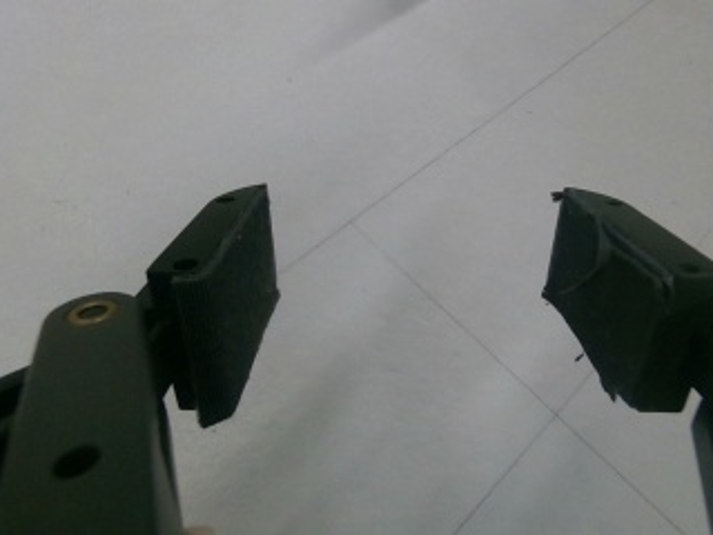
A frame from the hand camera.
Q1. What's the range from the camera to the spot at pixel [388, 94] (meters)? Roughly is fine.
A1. 0.21 meters

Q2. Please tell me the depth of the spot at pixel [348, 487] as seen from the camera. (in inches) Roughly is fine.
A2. 5 inches

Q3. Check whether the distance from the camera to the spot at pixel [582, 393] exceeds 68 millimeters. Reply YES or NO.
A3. YES

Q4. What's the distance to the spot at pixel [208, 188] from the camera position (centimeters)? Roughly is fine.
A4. 18 centimeters

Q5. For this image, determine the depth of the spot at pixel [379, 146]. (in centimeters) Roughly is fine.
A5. 19 centimeters

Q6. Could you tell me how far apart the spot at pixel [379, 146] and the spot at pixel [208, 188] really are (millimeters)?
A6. 68 millimeters

